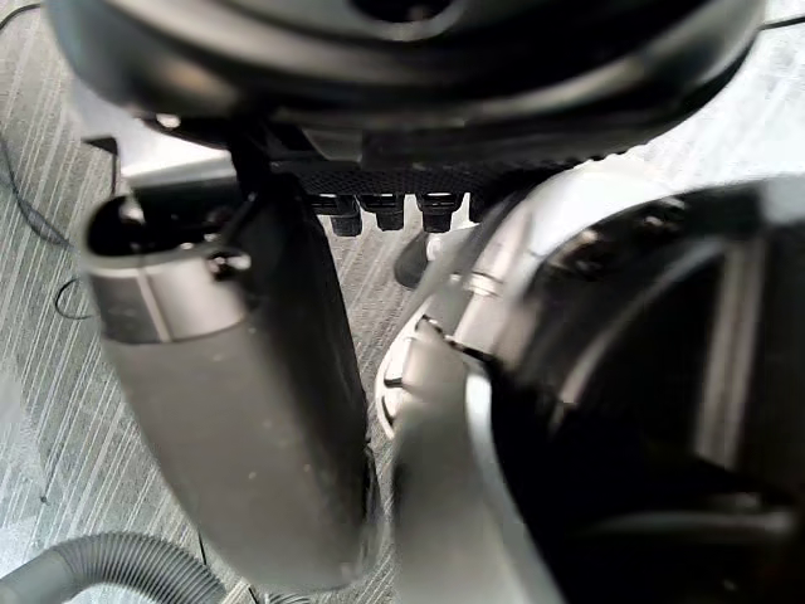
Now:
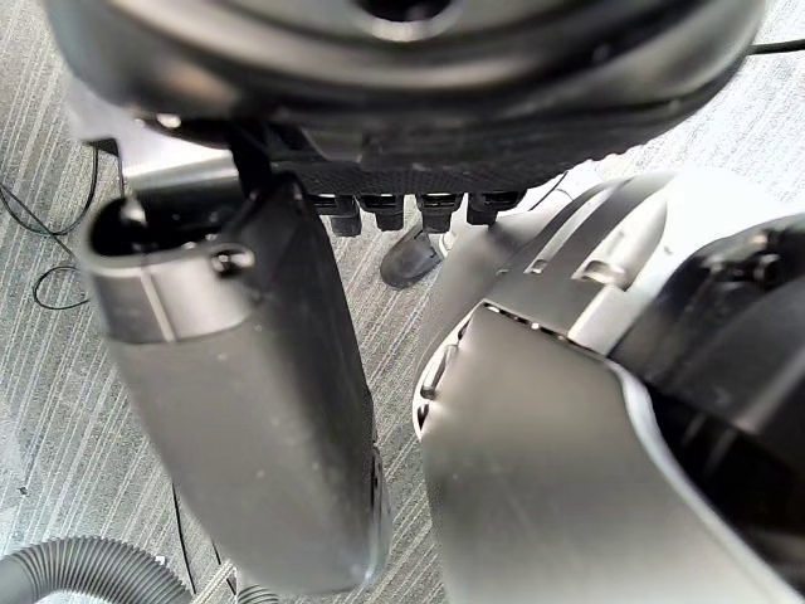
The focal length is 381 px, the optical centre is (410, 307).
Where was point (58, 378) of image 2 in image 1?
[78, 386]
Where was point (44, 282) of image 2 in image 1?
[65, 293]
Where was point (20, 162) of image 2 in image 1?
[40, 178]
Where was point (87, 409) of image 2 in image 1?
[107, 417]
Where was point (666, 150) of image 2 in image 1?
[672, 143]
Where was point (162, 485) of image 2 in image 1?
hidden
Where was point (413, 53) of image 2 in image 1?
on the gripper
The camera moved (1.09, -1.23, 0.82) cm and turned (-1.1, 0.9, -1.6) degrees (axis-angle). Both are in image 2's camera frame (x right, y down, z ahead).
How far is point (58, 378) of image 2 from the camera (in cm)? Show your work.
Same point in image 1: (78, 386)
Lens distortion: small
Corrected for the turn = (78, 386) rotated by (1.1, -0.9, 1.6) degrees = (67, 370)
Disparity in x = 67 - 58 = 9 px, too small to triangulate
Depth by eye ≈ 72.7 cm
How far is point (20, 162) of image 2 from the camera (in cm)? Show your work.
Same point in image 1: (40, 178)
Lens distortion: small
Corrected for the turn = (40, 178) rotated by (1.1, -0.9, 1.6) degrees = (29, 157)
Disparity in x = 29 - 20 = 9 px, too small to triangulate
Depth by eye ≈ 64.5 cm
